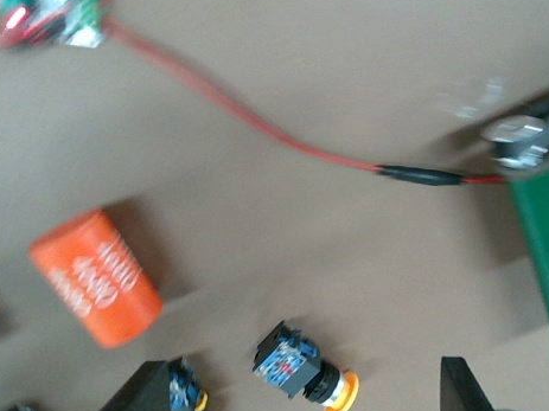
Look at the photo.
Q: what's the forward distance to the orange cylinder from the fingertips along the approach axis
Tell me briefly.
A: 11.5 centimetres.
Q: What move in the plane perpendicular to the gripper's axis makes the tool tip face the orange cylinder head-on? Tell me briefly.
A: About 14.3 centimetres to the left and 1.4 centimetres up.
